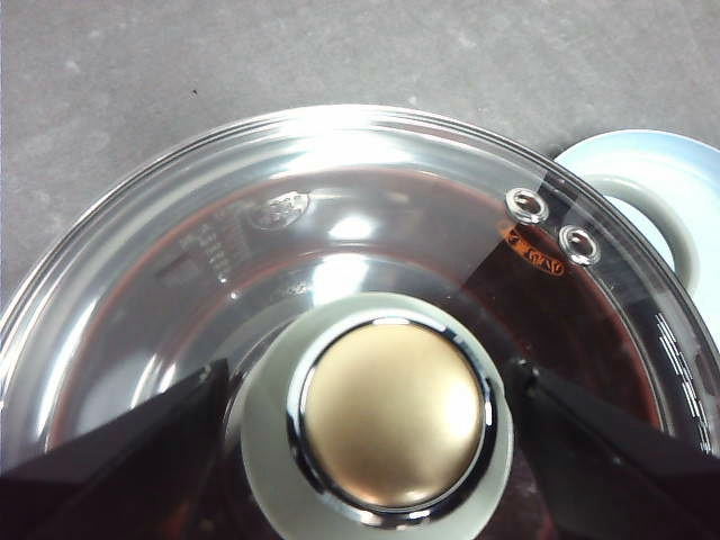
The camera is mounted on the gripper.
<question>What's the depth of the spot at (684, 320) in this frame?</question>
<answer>0.183 metres.</answer>
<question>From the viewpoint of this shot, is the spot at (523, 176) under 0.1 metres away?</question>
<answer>No.</answer>
